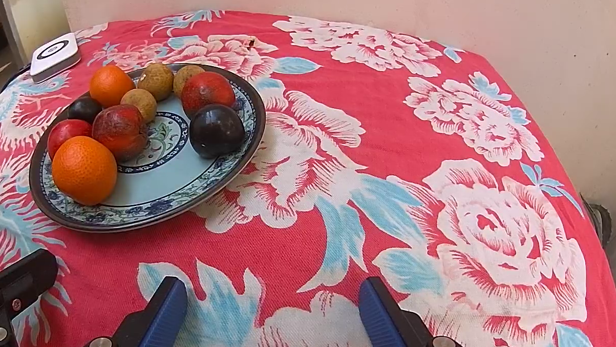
I'm wondering whether the dark fruit near (x=217, y=130) is less wide than 1 centimetre. Reply YES or NO.
Answer:
NO
How far away does the wrinkled red fruit near (x=206, y=88) sit from the point where this was shot? [centimetres] A rough figure will do. Spell it out.
Answer:
seventeen centimetres
distance the orange fruit near (x=84, y=167) and the blue-patterned plate near (x=169, y=179)
[centimetres] A rough figure will do. Spell it out.
Answer:
five centimetres
I need the actual distance from the dark fruit near (x=217, y=130) to the wrinkled red fruit near (x=206, y=88), not the on-screen one. [centimetres] A rough figure will do. Spell it out.
Answer:
three centimetres
Find the distance between the orange fruit near (x=84, y=167) and the camera. [centimetres] A rough figure will do. Spell it out.
Answer:
thirteen centimetres
